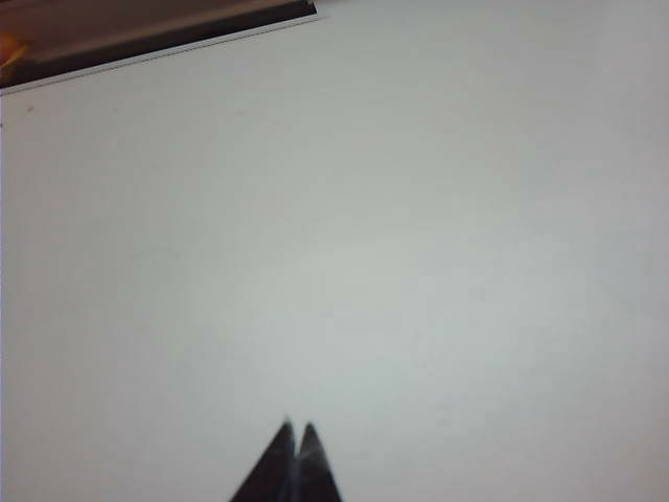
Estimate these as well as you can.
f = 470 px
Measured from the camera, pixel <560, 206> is 26 centimeters away.
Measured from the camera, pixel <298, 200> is 30 centimeters away.
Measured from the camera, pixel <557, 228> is 25 centimeters away.
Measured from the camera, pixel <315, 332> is 23 centimeters away.
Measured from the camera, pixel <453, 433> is 18 centimeters away.
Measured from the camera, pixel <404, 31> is 44 centimeters away.
